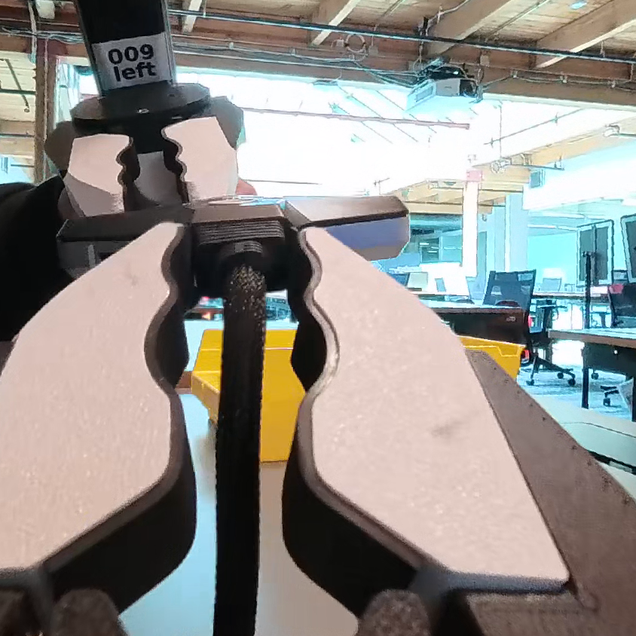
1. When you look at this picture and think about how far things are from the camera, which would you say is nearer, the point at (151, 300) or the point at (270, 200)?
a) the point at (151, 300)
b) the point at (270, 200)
a
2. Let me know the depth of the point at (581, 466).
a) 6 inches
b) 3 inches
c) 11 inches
b
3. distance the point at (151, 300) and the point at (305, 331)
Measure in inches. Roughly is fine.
1 inch
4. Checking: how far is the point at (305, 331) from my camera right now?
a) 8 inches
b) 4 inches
b
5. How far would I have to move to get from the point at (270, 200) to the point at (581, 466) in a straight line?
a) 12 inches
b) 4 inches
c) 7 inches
b
